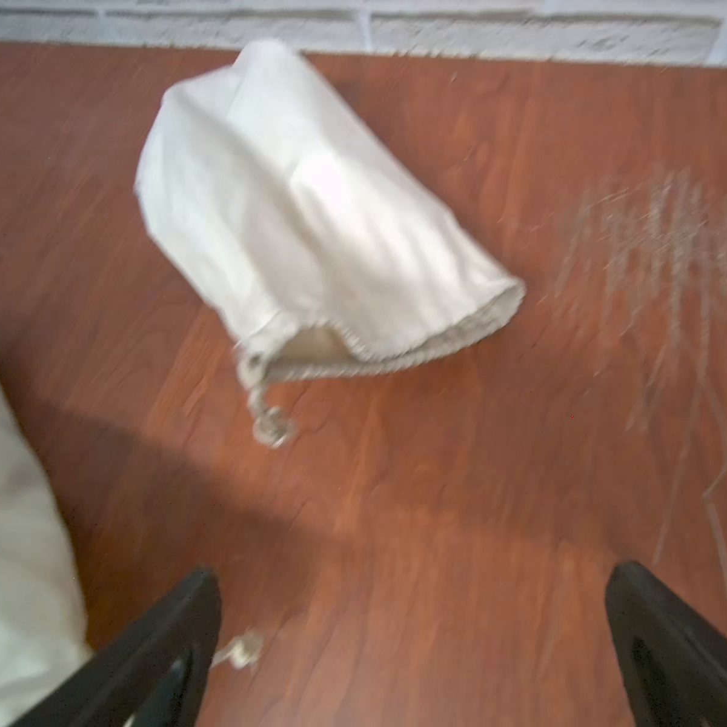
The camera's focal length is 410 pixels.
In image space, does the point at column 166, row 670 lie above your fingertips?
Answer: No.
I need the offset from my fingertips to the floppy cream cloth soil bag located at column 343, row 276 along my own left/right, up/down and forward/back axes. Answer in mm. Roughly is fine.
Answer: 42 mm left; 27 mm up; 150 mm forward.
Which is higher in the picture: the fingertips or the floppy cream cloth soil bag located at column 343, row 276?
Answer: The floppy cream cloth soil bag located at column 343, row 276.
